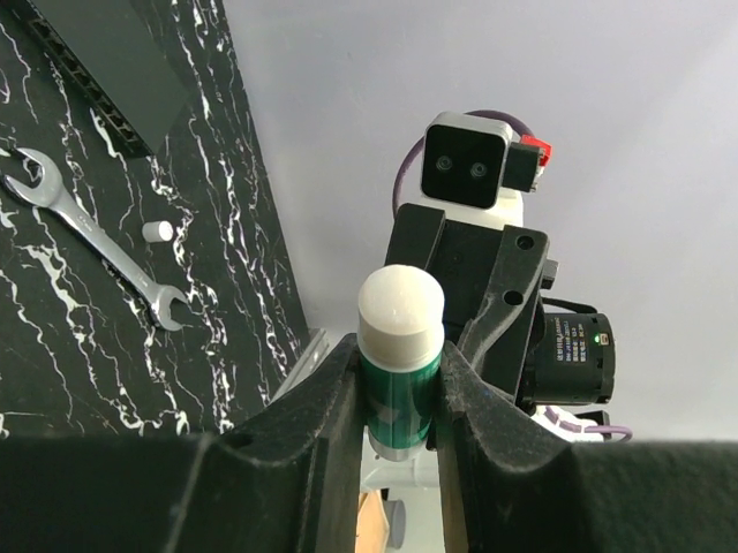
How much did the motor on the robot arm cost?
I can't tell its price from the photo.
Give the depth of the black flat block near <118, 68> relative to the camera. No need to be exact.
It's roughly 0.47 meters from the lens.
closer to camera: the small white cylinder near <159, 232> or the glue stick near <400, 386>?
Should be the glue stick.
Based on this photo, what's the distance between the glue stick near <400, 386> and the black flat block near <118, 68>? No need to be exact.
About 0.48 meters apart.
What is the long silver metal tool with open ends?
Wrench
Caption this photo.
A gripper holds a small green and white item near a black marbled surface, with another robot arm in the background.
